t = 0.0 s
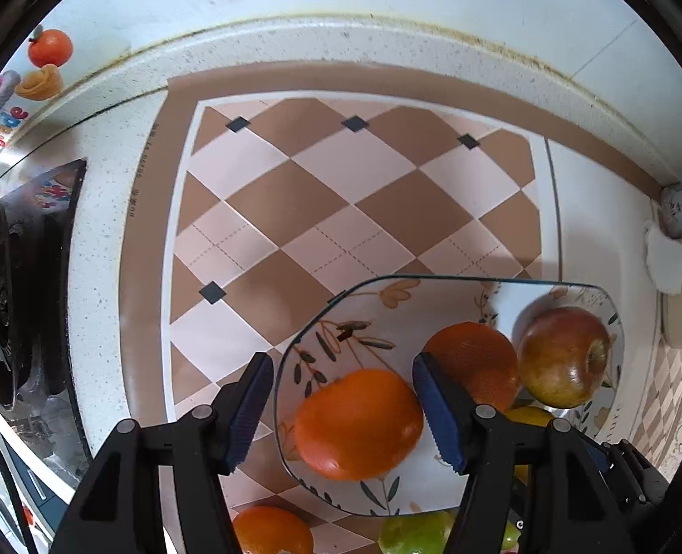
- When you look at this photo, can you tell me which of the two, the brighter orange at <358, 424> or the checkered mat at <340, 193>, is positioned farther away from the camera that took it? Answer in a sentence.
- Of the pair the brighter orange at <358, 424> and the checkered mat at <340, 193>, the one farther out is the checkered mat.
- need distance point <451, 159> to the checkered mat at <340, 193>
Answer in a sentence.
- Between point <451, 159> and the checkered mat at <340, 193>, the distance is 8.1 cm.
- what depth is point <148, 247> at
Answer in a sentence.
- In this image, the depth of point <148, 247> is roughly 16.3 cm.
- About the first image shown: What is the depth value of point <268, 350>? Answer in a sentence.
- The depth at point <268, 350> is 16.2 cm.
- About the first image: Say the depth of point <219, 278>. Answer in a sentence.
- The distance from the camera to point <219, 278> is 16.3 cm.
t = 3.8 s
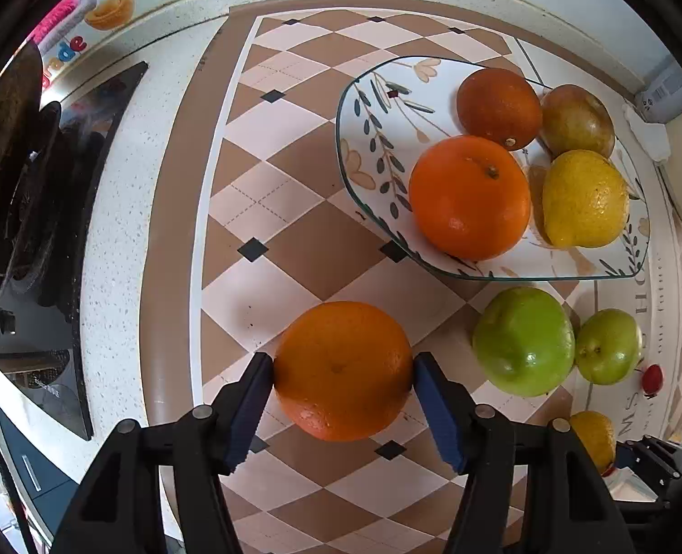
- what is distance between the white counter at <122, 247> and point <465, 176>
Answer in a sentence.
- The white counter at <122, 247> and point <465, 176> are 22.5 cm apart.
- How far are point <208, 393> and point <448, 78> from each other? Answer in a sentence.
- The vector from point <208, 393> to point <448, 78> has a length of 26.4 cm.
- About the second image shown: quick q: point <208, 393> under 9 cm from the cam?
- Nope
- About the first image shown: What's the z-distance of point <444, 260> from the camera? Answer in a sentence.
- From the lens, point <444, 260> is about 16.5 cm away.
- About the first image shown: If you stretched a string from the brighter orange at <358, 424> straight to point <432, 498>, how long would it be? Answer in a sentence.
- The distance separating the brighter orange at <358, 424> and point <432, 498> is roughly 11.5 cm.
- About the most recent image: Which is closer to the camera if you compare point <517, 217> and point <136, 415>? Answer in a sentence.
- Weighing point <517, 217> against point <136, 415> for camera distance, the nearer is point <517, 217>.
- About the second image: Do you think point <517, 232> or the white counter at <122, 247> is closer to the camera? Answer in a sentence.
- Of the two, point <517, 232> and the white counter at <122, 247>, the one nearest the camera is point <517, 232>.
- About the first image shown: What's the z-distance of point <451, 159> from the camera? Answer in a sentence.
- In camera coordinates, point <451, 159> has a depth of 16.8 cm.
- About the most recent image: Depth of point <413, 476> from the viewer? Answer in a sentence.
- The camera is separated from point <413, 476> by 13.8 cm.
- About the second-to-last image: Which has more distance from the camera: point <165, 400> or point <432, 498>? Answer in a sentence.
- Of point <432, 498> and point <165, 400>, the more distant from the viewpoint is point <165, 400>.
